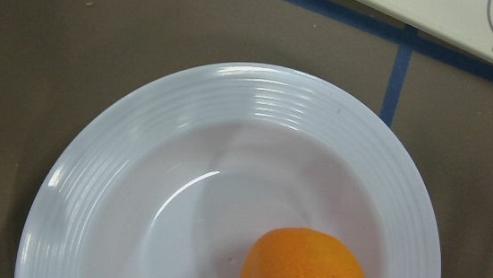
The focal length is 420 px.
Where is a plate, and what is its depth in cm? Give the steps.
Location: (216, 156)
Edge pixels: (36, 197), (428, 197)
Size in pixels = 428 - 36 = 392 px
Physical size: about 20.3 cm
Distance from the camera = focal length * physical size / size in pixels = 420 * 20.3 / 392 = 21.8 cm
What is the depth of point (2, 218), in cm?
22.2
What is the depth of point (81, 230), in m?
0.202
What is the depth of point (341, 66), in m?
0.255
